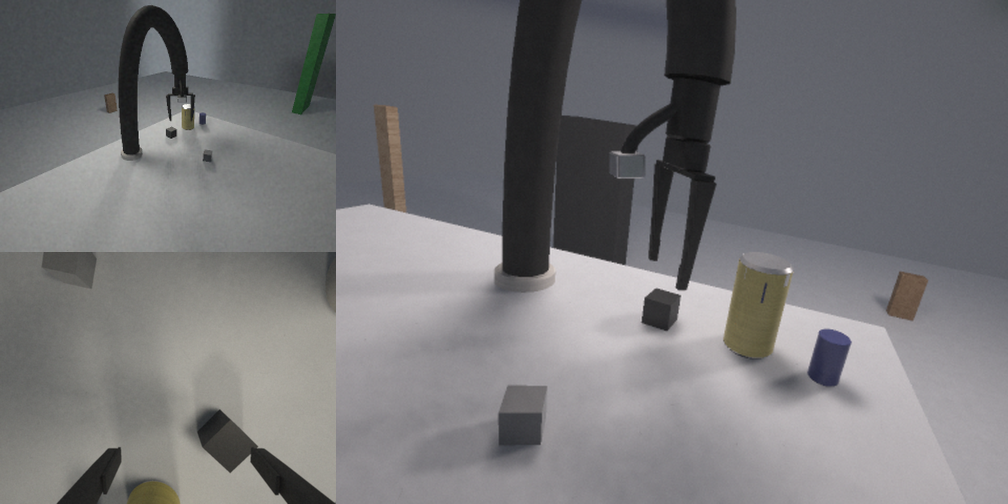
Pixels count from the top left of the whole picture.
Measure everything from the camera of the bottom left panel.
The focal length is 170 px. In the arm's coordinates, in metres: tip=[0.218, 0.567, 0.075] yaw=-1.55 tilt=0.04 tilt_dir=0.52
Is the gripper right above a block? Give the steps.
Block: at (225, 441)
Where the gripper would land: (180, 412)
Offset right in the image: about 0.043 m
Offset up in the image: about -0.017 m
Image right, in the arm's axes = (cos(yaw), sin(yaw)) = (cos(-1.55), sin(-1.55)) = (0.021, -1.000)
Image up, in the arm's axes = (-sin(yaw), cos(yaw)) = (1.000, 0.021)
Move = offset right * image right + offset up * image up = 0.043 * (0.021, -1.000) + (-0.017) * (1.000, 0.021) = (-0.016, -0.043) m
New position = tip + move = (0.218, 0.567) + (-0.016, -0.043) = (0.202, 0.524) m
Length of the move = sqrt((-0.016)^2 + (-0.043)^2) = 0.046 m
Lined up (within 0.02 m)? 0.046 >= 0.02, so no
